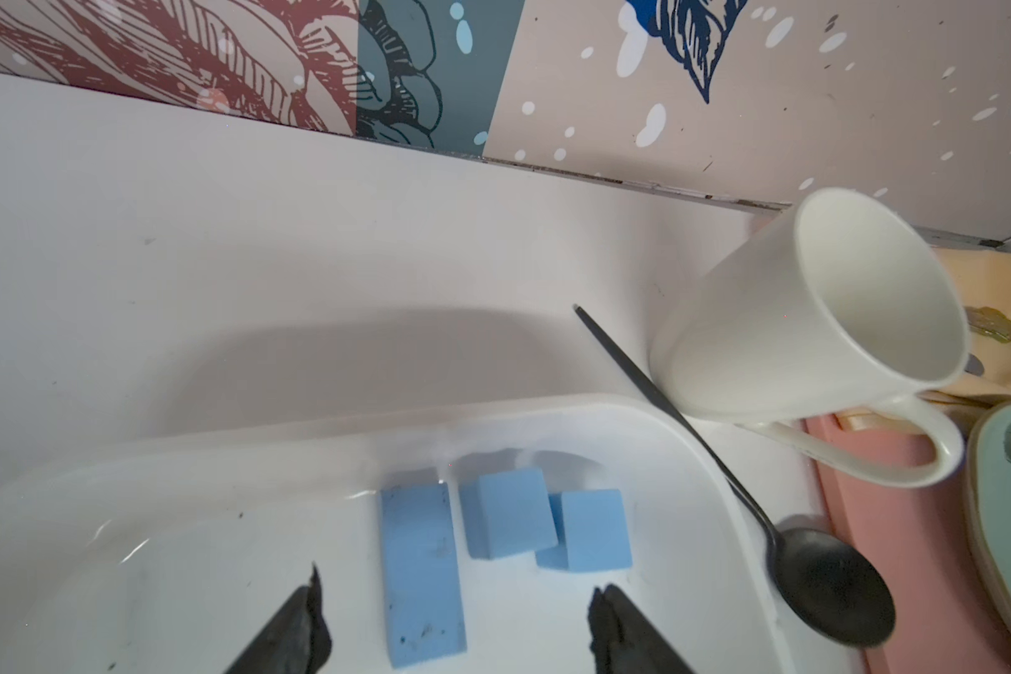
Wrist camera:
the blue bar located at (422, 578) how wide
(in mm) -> Just about 30 mm.
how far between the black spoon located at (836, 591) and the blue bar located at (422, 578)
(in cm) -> Roughly 20.9 cm in a straight line.
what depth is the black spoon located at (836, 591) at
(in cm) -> Looks like 20.9 cm.
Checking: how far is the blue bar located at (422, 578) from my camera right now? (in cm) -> Close to 16.5 cm.
